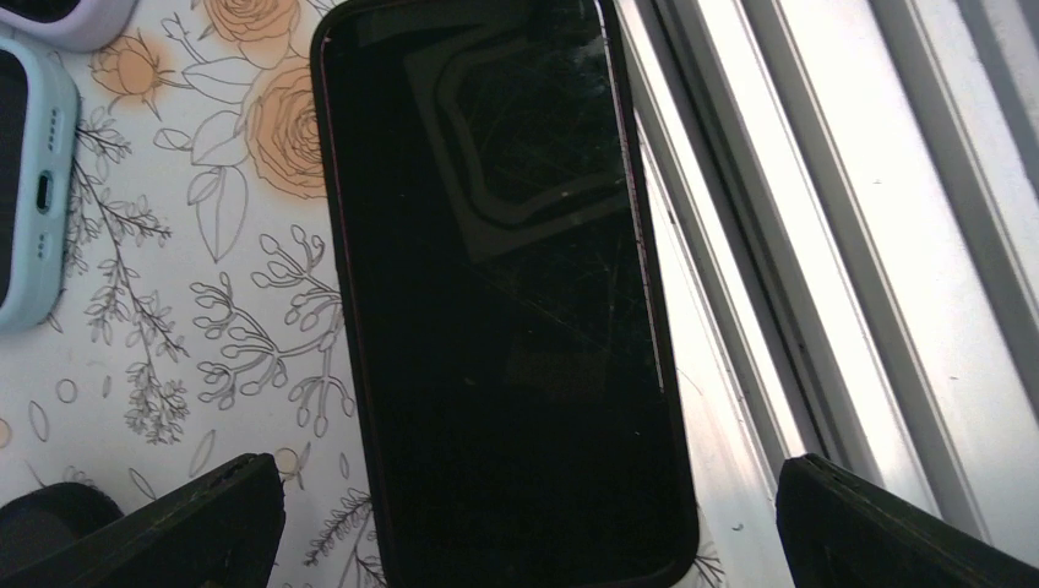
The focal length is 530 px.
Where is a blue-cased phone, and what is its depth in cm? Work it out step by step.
Position in the image: (37, 88)
Endpoints: (39, 55), (39, 322)
Span in pixels = 322 - 55 = 267 px
Actual span ≈ 6.9 cm
Depth = focal length * actual span / span in pixels = 530 * 6.9 / 267 = 13.7 cm
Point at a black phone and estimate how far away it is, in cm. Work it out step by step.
Position in the image: (513, 361)
Endpoints: (345, 317), (658, 270)
Span in pixels = sqrt((658 - 345)^2 + (317 - 270)^2) = 317 px
Actual span ≈ 7.6 cm
Depth = focal length * actual span / span in pixels = 530 * 7.6 / 317 = 12.7 cm
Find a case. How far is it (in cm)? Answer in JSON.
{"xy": [88, 27], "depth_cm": 13.7}
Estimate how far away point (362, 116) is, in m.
0.13
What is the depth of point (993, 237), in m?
0.13
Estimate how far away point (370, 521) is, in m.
0.14
